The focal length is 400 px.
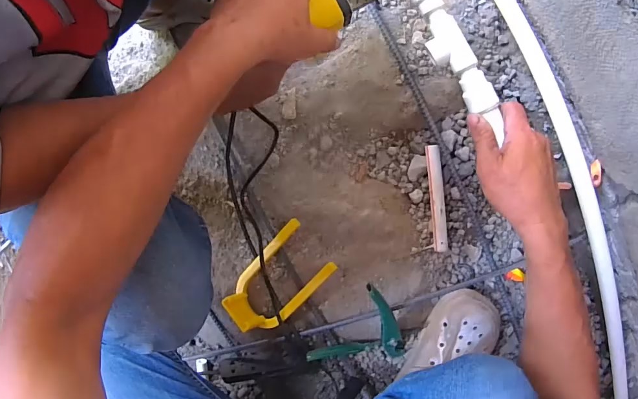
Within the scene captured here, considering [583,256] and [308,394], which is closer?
[583,256]

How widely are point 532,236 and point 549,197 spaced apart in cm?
3.9

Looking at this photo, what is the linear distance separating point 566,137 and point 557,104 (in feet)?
0.14

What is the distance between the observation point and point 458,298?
54.7 cm

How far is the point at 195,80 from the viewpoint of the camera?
242 mm

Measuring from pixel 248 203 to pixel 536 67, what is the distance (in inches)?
17.61

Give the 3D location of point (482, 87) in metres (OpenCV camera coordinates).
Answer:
(0.163, -0.111, 0.363)

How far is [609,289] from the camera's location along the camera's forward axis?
434 millimetres

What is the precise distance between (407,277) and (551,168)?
1.028 ft

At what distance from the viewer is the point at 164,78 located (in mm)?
243

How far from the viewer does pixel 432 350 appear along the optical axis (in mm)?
552

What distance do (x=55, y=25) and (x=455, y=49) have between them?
36.2 cm

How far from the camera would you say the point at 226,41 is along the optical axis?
249 mm

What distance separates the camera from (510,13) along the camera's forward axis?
41.2cm

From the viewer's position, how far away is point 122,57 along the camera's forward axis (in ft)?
2.03

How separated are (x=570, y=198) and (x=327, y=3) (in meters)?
0.45

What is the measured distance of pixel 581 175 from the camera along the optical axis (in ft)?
1.39

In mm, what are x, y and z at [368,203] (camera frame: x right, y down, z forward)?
(73, 7, 581)

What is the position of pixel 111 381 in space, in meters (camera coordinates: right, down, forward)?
(-0.237, 0.210, 0.375)
